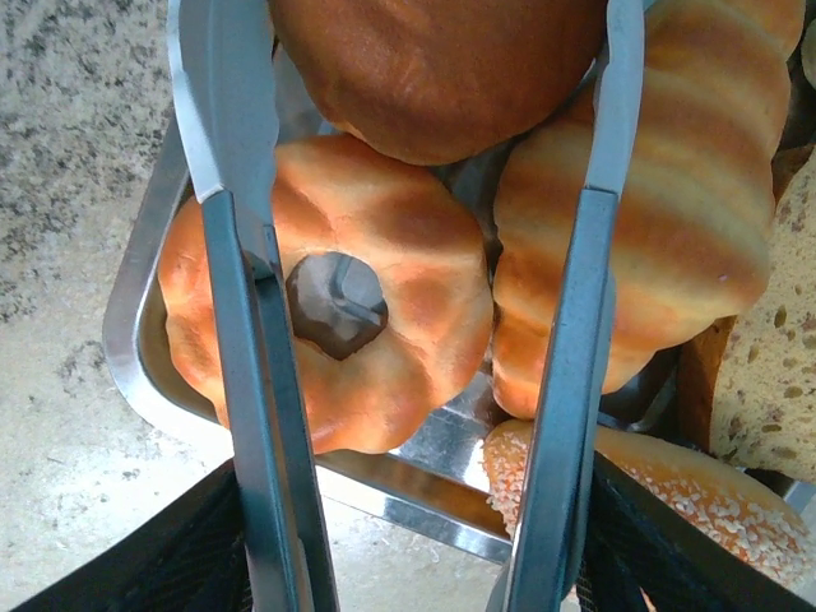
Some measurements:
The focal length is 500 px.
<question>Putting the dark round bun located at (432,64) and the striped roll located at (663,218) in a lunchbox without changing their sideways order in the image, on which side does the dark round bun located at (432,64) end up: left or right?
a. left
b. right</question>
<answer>a.</answer>
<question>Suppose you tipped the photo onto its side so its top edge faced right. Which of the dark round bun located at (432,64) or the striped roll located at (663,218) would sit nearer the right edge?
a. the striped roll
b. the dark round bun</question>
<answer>b.</answer>
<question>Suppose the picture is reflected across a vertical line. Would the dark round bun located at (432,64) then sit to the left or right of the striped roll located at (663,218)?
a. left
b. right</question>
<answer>b.</answer>
